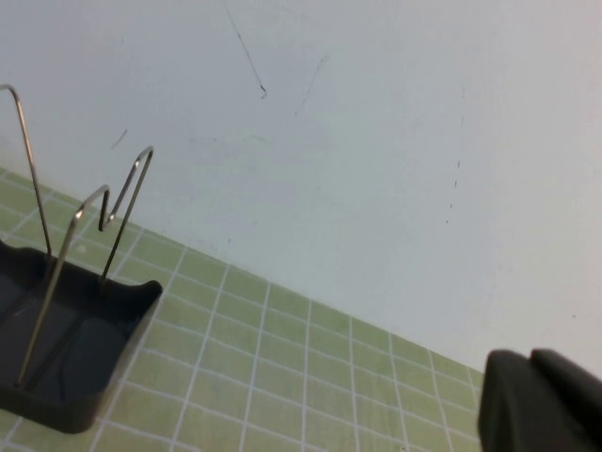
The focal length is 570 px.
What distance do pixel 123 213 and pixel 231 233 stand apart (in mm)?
115

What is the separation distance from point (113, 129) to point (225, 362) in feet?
0.845

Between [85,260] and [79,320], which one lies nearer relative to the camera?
[79,320]

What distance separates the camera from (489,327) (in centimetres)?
63.1

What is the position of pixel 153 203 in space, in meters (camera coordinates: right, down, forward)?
(-0.152, -0.036, 0.597)

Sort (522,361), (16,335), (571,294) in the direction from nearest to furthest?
(522,361), (16,335), (571,294)

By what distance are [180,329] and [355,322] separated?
0.210 meters

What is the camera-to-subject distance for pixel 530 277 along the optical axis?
60.2cm

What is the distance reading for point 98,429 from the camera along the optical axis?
382 mm

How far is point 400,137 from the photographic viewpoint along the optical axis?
551 mm

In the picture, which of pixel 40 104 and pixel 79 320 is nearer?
pixel 79 320

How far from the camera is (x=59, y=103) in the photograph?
1.832ft

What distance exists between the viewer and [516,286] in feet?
1.994

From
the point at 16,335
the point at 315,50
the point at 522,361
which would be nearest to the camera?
the point at 522,361

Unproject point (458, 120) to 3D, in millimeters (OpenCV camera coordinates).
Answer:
(150, -111, 540)

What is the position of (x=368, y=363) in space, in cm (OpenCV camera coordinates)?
(6.9, 12.6, 57.3)

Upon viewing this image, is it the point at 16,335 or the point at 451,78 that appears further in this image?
the point at 451,78

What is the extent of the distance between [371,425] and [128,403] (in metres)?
0.210

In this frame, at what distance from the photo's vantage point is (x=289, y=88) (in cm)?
53.9

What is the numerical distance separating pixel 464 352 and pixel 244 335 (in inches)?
10.57

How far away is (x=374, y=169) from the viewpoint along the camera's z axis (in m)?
0.566

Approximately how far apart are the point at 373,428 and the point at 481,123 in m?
0.296

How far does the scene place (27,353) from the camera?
1.282ft
